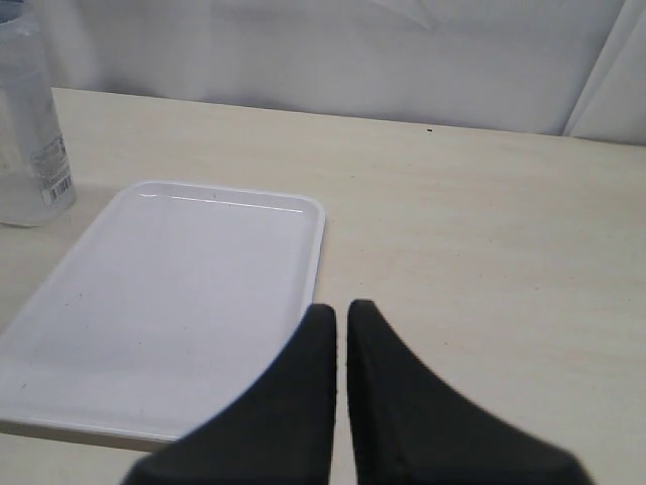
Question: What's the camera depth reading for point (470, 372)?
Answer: 331 mm.

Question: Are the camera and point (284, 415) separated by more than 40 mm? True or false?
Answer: True.

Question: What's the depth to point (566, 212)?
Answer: 505 mm.

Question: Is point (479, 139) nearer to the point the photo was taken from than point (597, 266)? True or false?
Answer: False.

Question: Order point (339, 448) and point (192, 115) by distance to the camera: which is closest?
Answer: Point (339, 448).

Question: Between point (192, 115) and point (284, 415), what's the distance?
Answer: 603 mm.

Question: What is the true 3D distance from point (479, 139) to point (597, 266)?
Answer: 241 mm.

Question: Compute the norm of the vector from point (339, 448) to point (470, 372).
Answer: 115 mm.

